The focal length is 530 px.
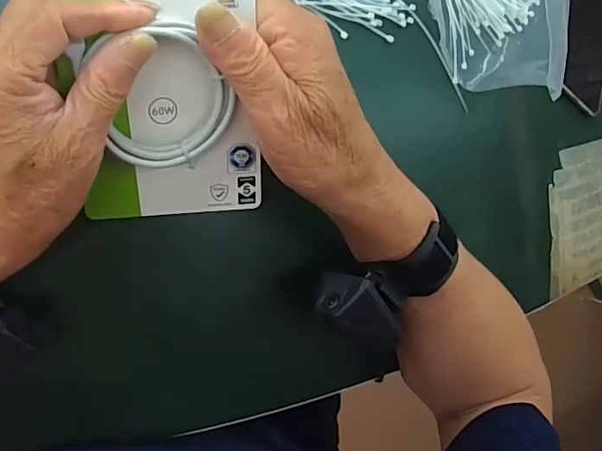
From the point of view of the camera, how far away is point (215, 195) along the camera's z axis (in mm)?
291

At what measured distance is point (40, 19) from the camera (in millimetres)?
186

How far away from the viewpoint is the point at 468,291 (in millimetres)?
331

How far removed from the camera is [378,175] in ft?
0.90

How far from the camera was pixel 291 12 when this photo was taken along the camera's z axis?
0.775ft

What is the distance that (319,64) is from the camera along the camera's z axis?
0.24 metres

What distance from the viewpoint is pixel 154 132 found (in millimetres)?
260
